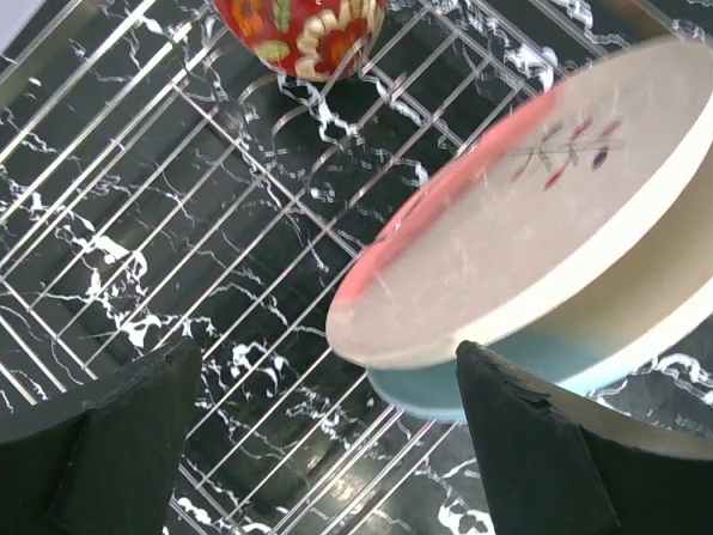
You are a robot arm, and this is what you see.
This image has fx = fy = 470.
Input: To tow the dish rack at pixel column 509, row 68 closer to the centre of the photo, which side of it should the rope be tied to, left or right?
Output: left
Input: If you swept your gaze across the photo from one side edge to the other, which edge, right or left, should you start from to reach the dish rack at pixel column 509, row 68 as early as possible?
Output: right
